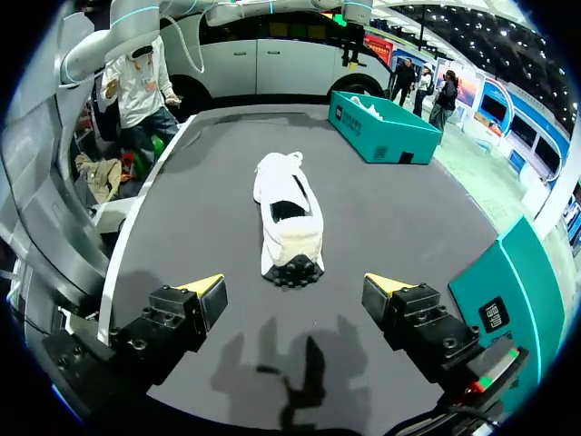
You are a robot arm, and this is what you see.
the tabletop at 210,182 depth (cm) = 43.0
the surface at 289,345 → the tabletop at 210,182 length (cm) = 38.5
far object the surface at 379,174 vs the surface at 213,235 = surface at 379,174
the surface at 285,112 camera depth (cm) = 83.1
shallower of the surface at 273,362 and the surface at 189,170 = surface at 273,362
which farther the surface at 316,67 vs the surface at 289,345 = surface at 316,67
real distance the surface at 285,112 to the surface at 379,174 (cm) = 57.0
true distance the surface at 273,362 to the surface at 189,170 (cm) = 48.6
